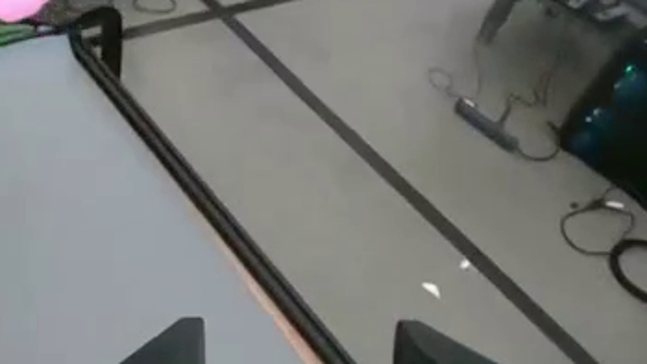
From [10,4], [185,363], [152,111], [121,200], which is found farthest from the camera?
[152,111]

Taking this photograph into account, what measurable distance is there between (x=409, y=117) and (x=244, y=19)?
81.3 cm

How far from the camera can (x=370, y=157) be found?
85.74 inches

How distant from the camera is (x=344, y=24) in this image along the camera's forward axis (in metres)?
2.75

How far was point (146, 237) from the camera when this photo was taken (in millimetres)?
641

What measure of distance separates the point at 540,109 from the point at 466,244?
0.96m

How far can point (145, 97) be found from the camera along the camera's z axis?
206.4 centimetres

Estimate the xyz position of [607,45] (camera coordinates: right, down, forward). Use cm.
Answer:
(125.2, -60.2, 290.5)

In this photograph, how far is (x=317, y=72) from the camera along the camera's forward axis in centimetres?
244.2

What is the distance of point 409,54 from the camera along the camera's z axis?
2.72 metres

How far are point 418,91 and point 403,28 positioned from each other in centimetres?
45.0

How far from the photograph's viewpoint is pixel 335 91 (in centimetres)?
238.6

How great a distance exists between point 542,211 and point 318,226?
0.87 metres

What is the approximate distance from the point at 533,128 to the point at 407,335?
262.8cm

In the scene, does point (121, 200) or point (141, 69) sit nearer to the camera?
point (121, 200)

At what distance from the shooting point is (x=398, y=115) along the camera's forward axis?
7.855ft

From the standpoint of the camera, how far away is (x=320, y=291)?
1.71m

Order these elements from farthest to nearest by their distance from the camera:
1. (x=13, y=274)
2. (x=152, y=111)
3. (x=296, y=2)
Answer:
(x=296, y=2)
(x=152, y=111)
(x=13, y=274)

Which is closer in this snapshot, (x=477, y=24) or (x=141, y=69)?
(x=141, y=69)

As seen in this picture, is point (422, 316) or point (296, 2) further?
point (296, 2)

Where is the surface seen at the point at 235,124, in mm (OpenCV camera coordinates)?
(-313, -199, 2097)

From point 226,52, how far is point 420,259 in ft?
3.67

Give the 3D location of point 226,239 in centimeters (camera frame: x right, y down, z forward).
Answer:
(-11.1, 6.5, 66.5)
